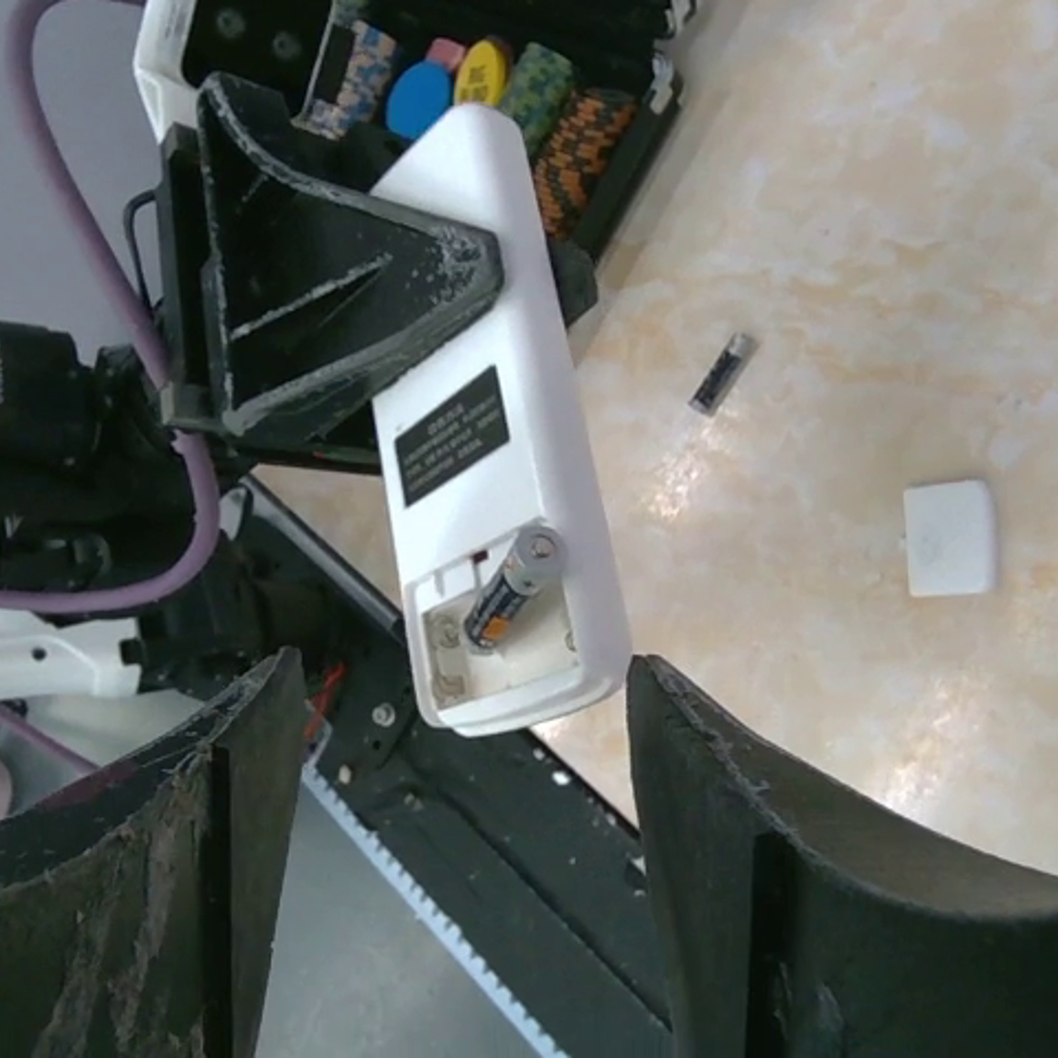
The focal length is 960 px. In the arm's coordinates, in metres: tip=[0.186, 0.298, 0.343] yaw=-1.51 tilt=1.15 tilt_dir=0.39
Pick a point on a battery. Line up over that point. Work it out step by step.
Battery: at (532, 567)
Spot straight below the gripper: (567, 672)
Error right in the image ≈ -0.002 m
Error up in the image ≈ 0.019 m
Image right, in the arm's axes = (cos(yaw), sin(yaw)) = (cos(-1.51), sin(-1.51)) = (0.061, -0.998)
Image up, in the arm's axes = (-sin(yaw), cos(yaw)) = (0.998, 0.061)
Move = error right × image right + error up × image up = -0.002 × (0.061, -0.998) + 0.019 × (0.998, 0.061) = (0.019, 0.003) m
Target = tip + move = (0.186, 0.298) + (0.019, 0.003) = (0.205, 0.301) m
Distance to move = √(0.019² + 0.003²) = 0.019 m
Lined up before moving (within 0.02 m)? 0.019 < 0.02, so yes
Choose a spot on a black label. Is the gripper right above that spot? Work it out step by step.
Black label: at (459, 430)
Spot straight below the gripper: (567, 672)
Error right in the image ≈ -0.025 m
Error up in the image ≈ 0.050 m
Image right, in the arm's axes = (cos(yaw), sin(yaw)) = (cos(-1.51), sin(-1.51)) = (0.061, -0.998)
Image up, in the arm's axes = (-sin(yaw), cos(yaw)) = (0.998, 0.061)
Move = error right × image right + error up × image up = -0.025 × (0.061, -0.998) + 0.050 × (0.998, 0.061) = (0.048, 0.028) m
Target = tip + move = (0.186, 0.298) + (0.048, 0.028) = (0.234, 0.326) m
Distance to move = √(0.048² + 0.028²) = 0.056 m
Lined up (within 0.02 m)? 0.056 ≥ 0.02, so no
